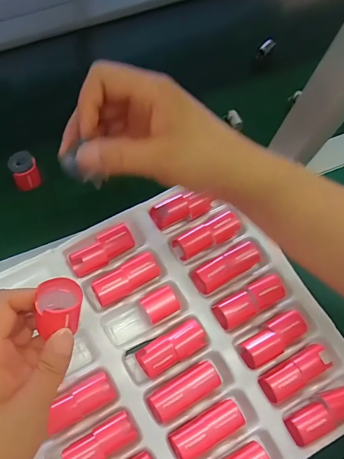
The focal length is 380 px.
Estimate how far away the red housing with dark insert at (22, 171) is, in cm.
46.1
